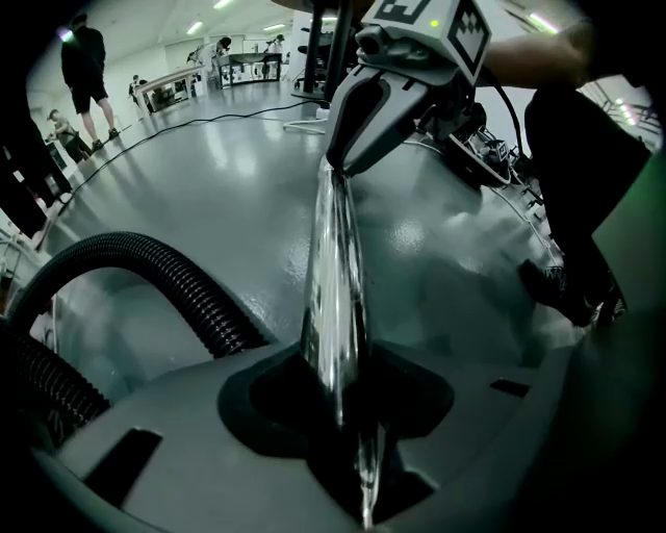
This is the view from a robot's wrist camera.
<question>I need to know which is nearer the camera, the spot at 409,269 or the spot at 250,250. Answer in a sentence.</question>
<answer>The nearer one is the spot at 250,250.</answer>
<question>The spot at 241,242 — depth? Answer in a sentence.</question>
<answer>The depth is 17.3 centimetres.</answer>
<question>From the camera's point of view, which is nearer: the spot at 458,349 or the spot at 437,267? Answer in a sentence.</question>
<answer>The spot at 458,349 sits closer.</answer>
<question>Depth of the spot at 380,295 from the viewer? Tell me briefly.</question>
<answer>Roughly 17.8 centimetres from the viewpoint.</answer>
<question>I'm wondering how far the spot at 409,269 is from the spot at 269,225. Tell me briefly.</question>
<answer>Roughly 19.5 centimetres.</answer>
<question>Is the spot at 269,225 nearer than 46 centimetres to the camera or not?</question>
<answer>Yes</answer>
